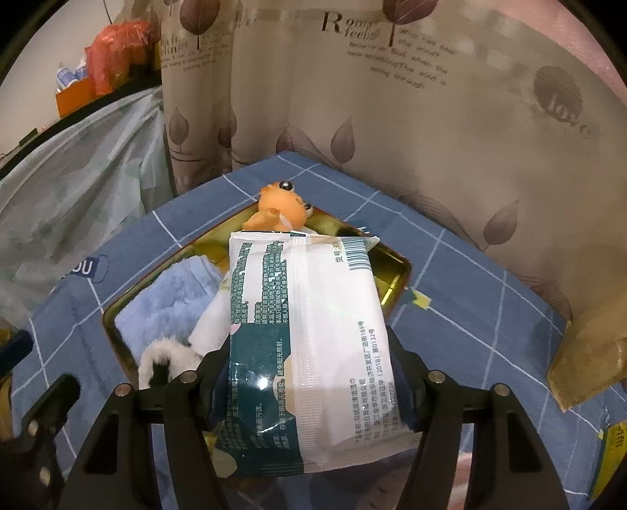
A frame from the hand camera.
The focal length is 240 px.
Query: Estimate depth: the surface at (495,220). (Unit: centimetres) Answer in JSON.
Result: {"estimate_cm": 27.8}
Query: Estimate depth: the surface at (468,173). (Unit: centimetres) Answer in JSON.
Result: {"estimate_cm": 26.8}
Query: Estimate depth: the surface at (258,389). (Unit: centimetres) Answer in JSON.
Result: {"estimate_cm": 7.9}
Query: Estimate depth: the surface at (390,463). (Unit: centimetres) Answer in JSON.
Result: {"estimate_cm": 13.6}
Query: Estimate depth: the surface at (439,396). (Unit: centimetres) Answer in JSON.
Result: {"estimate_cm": 6.3}
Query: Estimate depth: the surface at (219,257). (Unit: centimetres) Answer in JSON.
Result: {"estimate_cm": 23.9}
